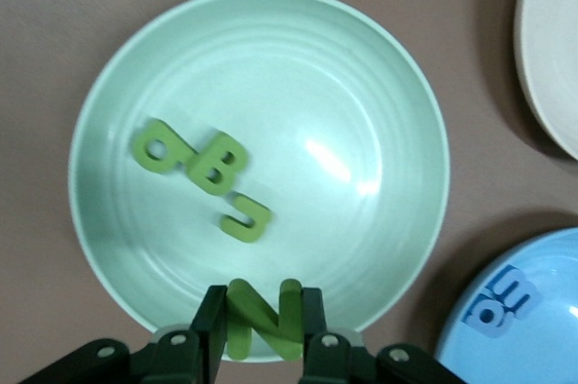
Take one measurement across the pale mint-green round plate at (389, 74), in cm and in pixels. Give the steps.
Real span ≈ 19.5 cm
Opposite edges: (70, 159), (448, 159)
Apparent span = 448 − 70 = 378 px
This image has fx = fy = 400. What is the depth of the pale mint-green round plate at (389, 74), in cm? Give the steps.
Depth = focal length × real span / apparent span = 400 × 19.5 / 378 = 20.6 cm
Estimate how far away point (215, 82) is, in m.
0.215
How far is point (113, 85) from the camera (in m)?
0.189
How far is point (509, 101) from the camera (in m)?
0.256
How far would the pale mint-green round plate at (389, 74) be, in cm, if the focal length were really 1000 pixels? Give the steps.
Depth = focal length × real span / apparent span = 1000 × 19.5 / 378 = 51.6 cm
